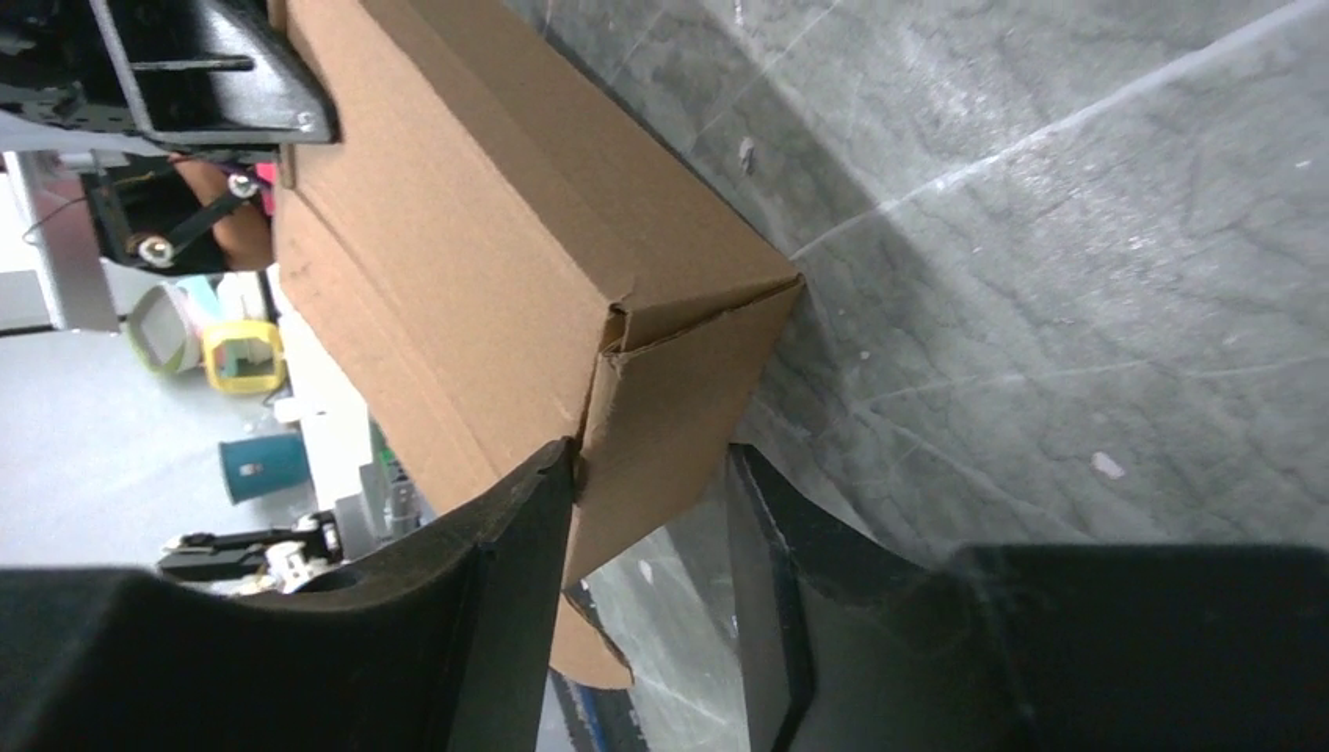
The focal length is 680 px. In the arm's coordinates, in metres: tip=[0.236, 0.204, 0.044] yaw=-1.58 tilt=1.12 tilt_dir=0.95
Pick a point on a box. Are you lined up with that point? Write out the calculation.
Box: at (533, 285)
Where the gripper would land, going straight down: (650, 458)
Offset right in the image ~ -0.018 m
Offset up in the image ~ 0.037 m
Image right, in the arm's axes = (cos(yaw), sin(yaw)) = (cos(-1.58), sin(-1.58)) = (-0.009, -1.000)
Image up, in the arm's axes = (-sin(yaw), cos(yaw)) = (1.000, -0.009)
Move = offset right * image right + offset up * image up = -0.018 * (-0.009, -1.000) + 0.037 * (1.000, -0.009) = (0.037, 0.018) m
Goal = tip + move = (0.236, 0.204) + (0.037, 0.018) = (0.273, 0.222) m
Distance to move = sqrt(0.037**2 + 0.018**2) = 0.041 m
Lined up (within 0.02 m)? 0.041 >= 0.02, so no
